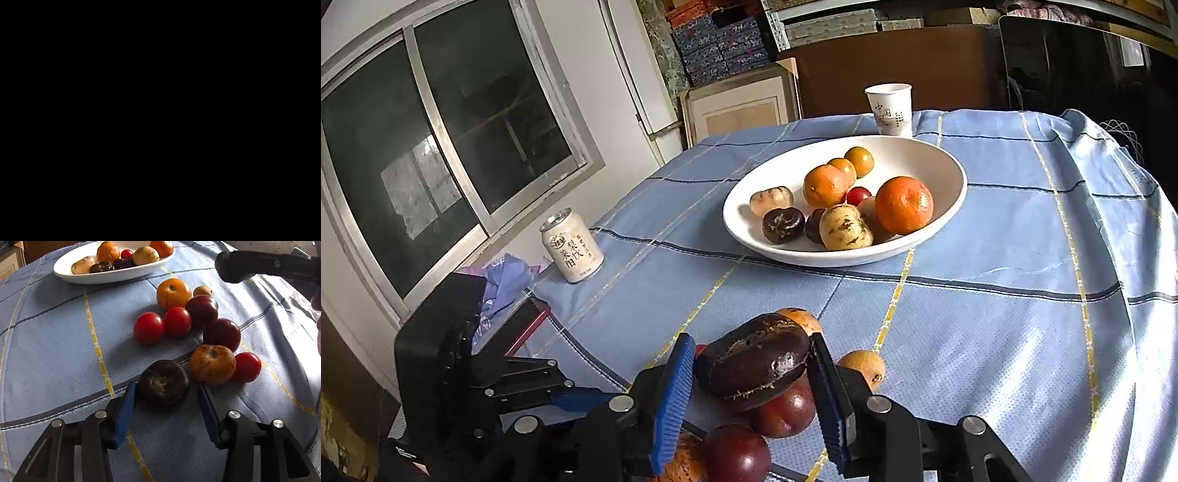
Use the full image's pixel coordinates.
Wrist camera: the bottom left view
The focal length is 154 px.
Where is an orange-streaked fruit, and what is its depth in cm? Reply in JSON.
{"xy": [212, 364], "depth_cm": 11.9}
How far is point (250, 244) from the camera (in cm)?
111.9
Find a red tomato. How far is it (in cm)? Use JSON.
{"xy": [247, 367], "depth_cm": 12.3}
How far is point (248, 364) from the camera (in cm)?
12.4
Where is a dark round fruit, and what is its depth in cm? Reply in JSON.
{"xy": [163, 383], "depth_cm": 11.5}
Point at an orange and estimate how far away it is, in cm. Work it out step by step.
Pixel: (173, 293)
Edges: (156, 296), (191, 290)
Size in the image = √((191 − 156)² + (296 − 290)²) = 36 px
Real size ≈ 4.3 cm
Depth = focal length × real size ÷ size in the image = 154 × 4.3 ÷ 36 = 18.4 cm
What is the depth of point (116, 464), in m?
0.088
